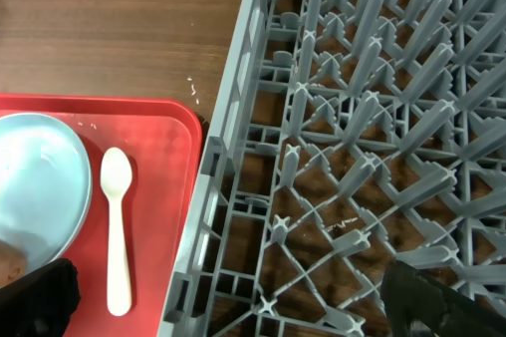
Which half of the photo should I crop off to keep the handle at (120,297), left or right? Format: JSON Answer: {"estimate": "right"}
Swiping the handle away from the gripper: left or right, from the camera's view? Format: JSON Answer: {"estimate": "left"}
